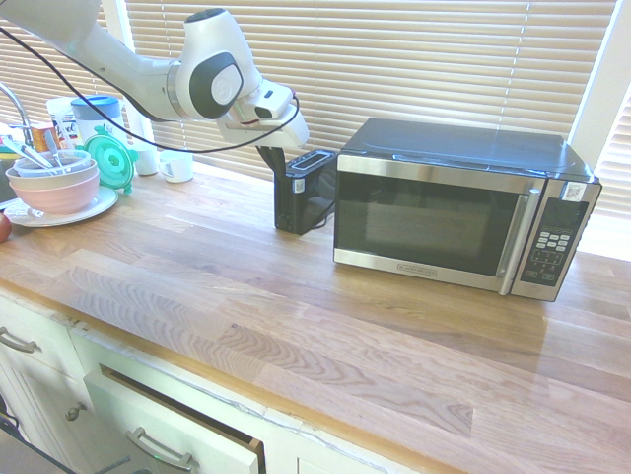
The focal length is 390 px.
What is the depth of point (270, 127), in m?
0.725
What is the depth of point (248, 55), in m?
0.637
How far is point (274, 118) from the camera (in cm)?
68.4
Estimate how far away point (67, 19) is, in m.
0.403
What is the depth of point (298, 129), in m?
0.700
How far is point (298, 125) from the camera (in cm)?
69.9
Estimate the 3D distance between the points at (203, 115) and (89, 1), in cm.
20.2
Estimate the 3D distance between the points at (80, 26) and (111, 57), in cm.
14.4
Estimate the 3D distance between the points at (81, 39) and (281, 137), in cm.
35.3
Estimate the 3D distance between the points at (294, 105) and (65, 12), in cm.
37.0
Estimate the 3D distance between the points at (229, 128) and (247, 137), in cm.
4.3
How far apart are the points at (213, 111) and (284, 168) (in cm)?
26.3
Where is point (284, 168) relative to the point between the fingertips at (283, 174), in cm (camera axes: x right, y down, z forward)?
0.4, -0.9, -2.2
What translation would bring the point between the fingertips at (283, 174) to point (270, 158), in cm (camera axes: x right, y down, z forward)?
-2.3, -2.5, -4.5
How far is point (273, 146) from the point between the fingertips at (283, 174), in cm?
9.3
